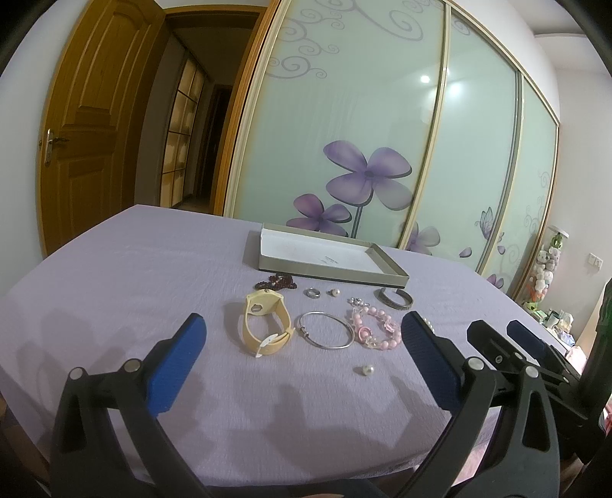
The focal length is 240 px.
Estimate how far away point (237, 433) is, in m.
0.133
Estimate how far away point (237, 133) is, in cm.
79.4
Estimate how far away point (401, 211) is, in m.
1.040
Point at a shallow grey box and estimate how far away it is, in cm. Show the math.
Location: (287, 249)
Edges: (259, 246), (400, 267)
Size in pixels = sqrt((400 - 259)^2 + (267 - 246)^2) = 143 px
Physical size ≈ 30.8 cm
Depth = focal length * physical size / size in pixels = 240 * 30.8 / 143 = 51.7 cm
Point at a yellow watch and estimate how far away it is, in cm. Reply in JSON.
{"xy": [264, 301], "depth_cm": 26.7}
